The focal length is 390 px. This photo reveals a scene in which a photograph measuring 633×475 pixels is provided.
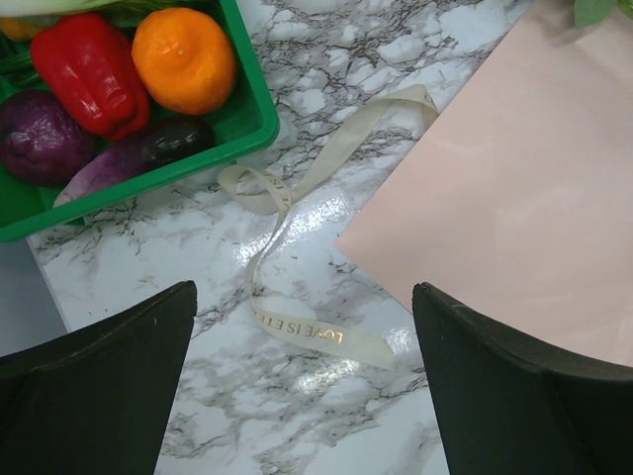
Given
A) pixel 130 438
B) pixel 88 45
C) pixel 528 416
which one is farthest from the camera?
pixel 88 45

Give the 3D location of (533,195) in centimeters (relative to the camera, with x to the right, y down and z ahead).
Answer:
(18.6, -4.1, 33.3)

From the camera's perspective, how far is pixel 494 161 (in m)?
0.335

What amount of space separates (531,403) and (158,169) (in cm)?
28.5

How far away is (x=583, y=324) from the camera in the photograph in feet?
1.089

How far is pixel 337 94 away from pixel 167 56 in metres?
0.142

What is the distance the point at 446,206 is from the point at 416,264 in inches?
2.25

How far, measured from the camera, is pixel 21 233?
0.294 meters

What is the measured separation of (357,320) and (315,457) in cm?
13.1

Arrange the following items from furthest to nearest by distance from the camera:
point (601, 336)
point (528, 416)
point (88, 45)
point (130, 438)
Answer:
point (601, 336)
point (88, 45)
point (130, 438)
point (528, 416)

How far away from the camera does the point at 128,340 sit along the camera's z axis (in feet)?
0.318

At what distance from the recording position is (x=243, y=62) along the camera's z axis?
287mm

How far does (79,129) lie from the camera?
0.311 metres

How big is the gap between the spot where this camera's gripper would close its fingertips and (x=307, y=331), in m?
0.202

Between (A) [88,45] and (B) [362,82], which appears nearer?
(A) [88,45]

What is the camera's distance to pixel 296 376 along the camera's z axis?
34.7 cm

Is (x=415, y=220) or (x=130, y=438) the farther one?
(x=415, y=220)

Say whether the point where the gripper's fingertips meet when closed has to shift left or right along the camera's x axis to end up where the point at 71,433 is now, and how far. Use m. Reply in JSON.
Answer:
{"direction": "left", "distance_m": 0.042}

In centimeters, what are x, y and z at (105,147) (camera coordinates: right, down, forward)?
(-18.6, -8.2, 33.4)

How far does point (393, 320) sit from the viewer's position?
0.341 m

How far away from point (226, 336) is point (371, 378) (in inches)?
5.30

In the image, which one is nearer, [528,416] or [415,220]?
[528,416]

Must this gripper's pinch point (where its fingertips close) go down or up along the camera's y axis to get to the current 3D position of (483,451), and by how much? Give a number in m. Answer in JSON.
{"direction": "down", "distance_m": 0.029}

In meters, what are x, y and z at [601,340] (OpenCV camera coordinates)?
(0.245, 0.085, 0.331)

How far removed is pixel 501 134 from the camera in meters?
0.334

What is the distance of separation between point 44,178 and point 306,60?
24.4 centimetres

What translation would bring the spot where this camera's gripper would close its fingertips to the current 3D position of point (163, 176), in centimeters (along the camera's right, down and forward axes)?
(-11.0, -6.8, 14.1)
